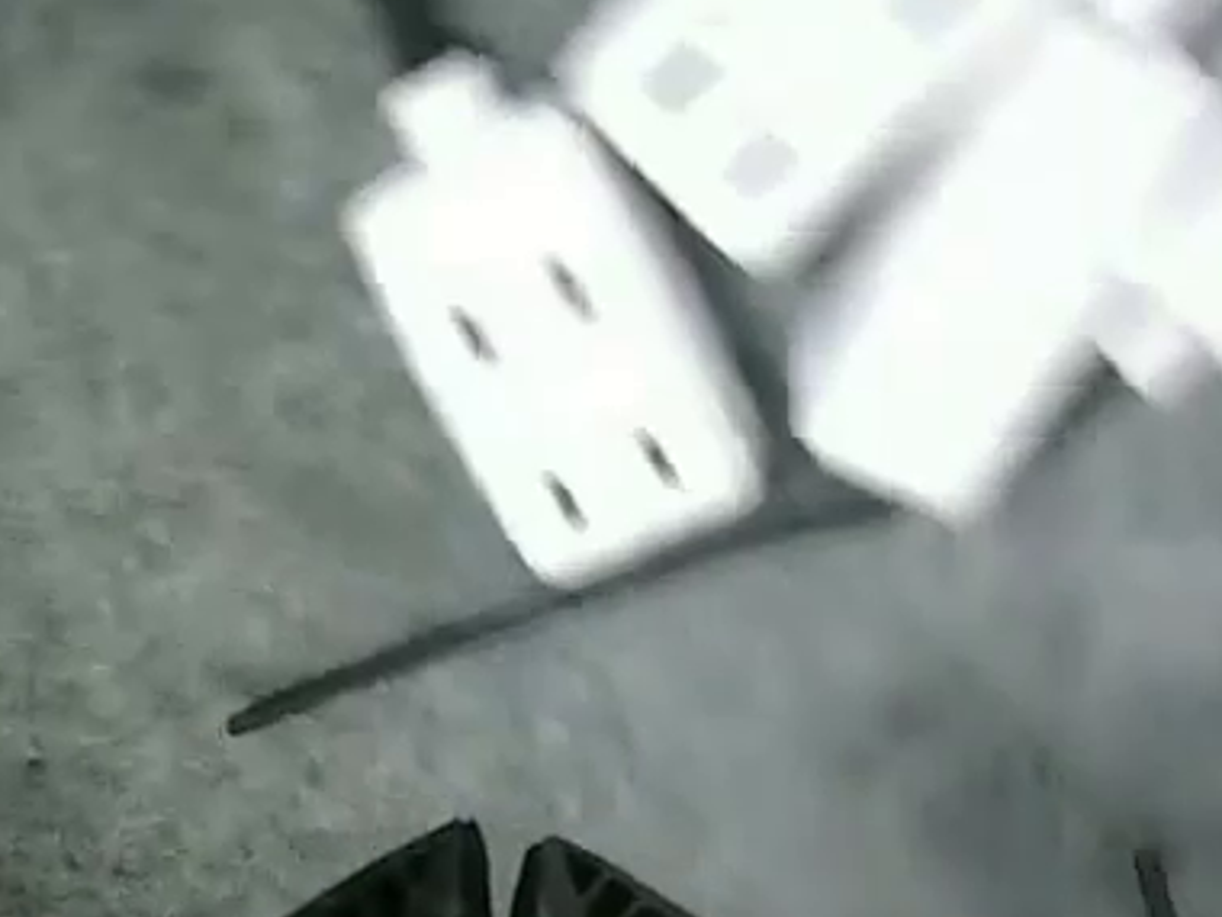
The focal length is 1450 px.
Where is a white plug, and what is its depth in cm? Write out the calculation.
Location: (557, 339)
Endpoints: (418, 381), (666, 245)
Size in the image = sqrt((666 - 418)^2 + (381 - 245)^2) = 283 px
True size: about 3.3 cm
Distance from the camera = focal length * true size / size in the image = 1450 * 3.3 / 283 = 16.9 cm
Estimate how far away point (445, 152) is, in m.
0.162
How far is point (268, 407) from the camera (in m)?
0.188
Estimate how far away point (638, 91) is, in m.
0.154
